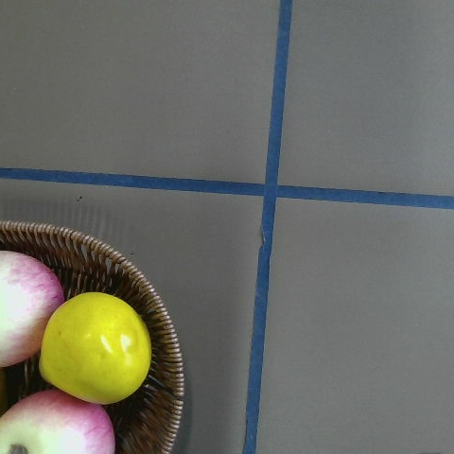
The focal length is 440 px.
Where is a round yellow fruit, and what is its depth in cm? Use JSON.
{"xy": [93, 344], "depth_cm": 27.1}
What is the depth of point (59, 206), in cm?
36.4
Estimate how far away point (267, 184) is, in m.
0.351
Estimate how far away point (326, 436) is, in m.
0.337
